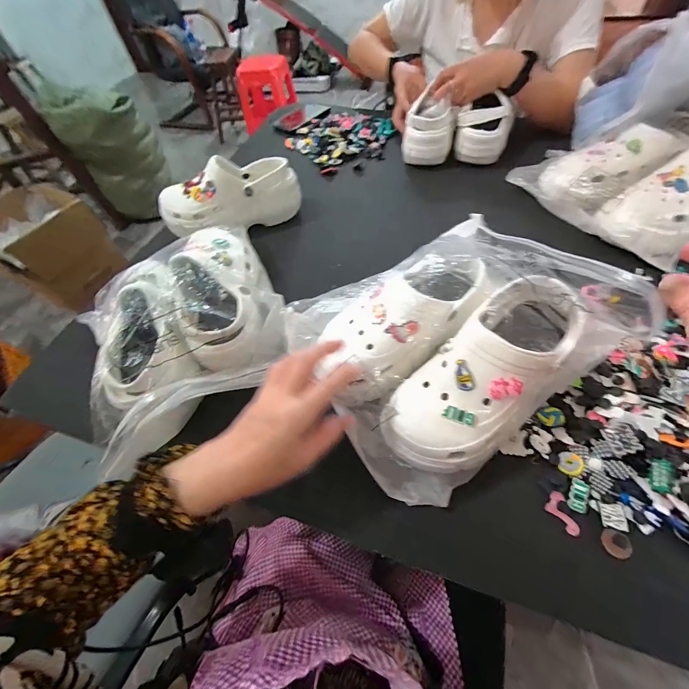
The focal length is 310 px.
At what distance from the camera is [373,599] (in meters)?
0.465

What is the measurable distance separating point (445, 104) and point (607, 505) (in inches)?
29.54

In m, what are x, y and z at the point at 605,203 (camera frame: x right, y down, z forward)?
(0.426, -0.231, 0.510)

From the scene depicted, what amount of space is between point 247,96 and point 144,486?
9.132ft

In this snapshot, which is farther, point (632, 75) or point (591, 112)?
point (591, 112)

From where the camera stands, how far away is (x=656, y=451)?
32.9 cm

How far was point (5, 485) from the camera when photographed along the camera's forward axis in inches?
27.34

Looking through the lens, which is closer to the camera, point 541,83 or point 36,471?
point 541,83

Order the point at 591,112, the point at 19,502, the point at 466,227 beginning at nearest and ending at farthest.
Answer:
the point at 466,227 → the point at 591,112 → the point at 19,502

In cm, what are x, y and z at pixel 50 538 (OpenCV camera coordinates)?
(-23.7, 15.7, 25.1)

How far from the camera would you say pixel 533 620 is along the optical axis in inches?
34.85

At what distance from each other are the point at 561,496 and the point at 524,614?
0.900m

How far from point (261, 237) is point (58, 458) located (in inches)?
28.79

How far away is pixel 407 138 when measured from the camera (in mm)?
663

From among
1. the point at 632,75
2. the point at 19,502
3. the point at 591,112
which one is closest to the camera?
the point at 632,75

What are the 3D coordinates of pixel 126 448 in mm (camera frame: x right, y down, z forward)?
(-230, 110, 327)

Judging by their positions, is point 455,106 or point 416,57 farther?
point 416,57

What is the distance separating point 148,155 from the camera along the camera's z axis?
5.446 feet

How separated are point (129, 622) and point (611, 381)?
799 millimetres

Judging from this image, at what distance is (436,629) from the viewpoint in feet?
1.461

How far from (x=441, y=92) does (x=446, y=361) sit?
645 mm

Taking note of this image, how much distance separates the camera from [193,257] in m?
0.399

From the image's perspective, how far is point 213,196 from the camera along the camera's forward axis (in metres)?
0.522
